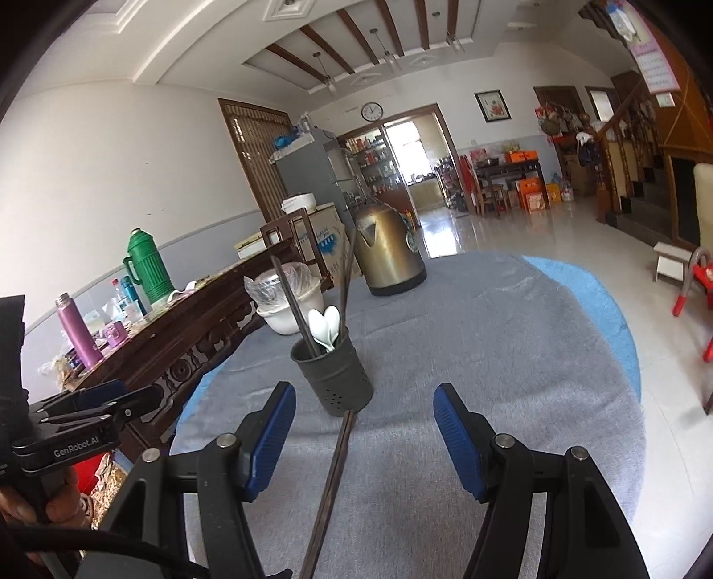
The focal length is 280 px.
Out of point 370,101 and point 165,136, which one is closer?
point 165,136

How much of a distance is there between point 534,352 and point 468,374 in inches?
3.81

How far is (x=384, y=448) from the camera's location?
0.896ft

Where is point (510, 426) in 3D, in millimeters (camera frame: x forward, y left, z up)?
(231, -151, -116)

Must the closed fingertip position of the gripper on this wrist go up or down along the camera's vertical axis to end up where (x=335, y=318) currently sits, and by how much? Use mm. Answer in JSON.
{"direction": "up", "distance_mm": 30}

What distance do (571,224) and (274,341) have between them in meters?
3.062

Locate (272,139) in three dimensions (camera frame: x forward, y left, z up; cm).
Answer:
(283.4, 113.5, 221.5)

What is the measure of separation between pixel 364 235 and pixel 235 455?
58.3 centimetres

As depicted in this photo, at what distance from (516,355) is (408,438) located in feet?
0.581

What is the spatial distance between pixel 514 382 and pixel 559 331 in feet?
0.365

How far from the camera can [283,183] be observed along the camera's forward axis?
9.525ft

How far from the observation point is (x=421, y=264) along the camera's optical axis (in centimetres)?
65.2

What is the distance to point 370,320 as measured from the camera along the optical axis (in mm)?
571

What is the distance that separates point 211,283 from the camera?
697 millimetres

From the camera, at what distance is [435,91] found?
312.9 centimetres

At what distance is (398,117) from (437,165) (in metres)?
1.057

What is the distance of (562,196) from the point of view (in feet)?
9.868

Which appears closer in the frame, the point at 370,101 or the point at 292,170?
the point at 292,170

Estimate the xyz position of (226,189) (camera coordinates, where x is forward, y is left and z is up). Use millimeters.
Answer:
(2058, 1211, 1105)

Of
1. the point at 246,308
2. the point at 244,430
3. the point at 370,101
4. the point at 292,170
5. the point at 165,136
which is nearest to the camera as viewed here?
the point at 244,430

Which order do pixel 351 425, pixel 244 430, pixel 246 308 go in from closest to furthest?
pixel 244 430 → pixel 351 425 → pixel 246 308

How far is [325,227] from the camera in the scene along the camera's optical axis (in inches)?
94.11

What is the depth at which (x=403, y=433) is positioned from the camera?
282mm

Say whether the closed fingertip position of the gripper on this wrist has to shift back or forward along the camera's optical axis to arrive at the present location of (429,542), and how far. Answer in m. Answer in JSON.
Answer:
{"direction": "forward", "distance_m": 0.031}

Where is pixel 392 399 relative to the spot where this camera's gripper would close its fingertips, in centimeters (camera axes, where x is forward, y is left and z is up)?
(21.0, -3.9, -7.5)

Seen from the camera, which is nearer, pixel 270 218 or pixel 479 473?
pixel 479 473

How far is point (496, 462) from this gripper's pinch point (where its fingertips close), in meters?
0.072
